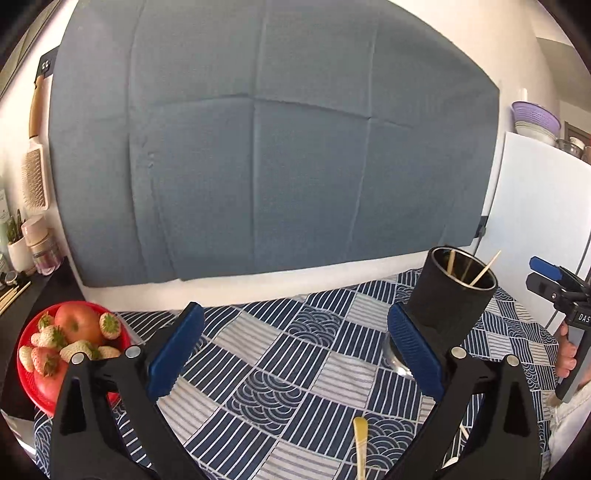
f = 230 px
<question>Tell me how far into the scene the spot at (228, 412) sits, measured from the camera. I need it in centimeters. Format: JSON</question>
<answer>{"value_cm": 19.2}</answer>
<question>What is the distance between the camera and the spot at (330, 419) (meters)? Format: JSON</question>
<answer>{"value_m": 0.198}</answer>
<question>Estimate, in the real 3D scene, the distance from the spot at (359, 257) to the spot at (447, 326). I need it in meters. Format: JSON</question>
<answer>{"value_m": 0.299}</answer>
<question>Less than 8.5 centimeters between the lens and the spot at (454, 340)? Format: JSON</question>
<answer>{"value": false}</answer>
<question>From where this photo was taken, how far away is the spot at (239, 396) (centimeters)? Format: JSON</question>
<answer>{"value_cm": 21.5}</answer>
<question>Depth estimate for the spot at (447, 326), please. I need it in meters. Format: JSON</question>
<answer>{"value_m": 0.205}</answer>
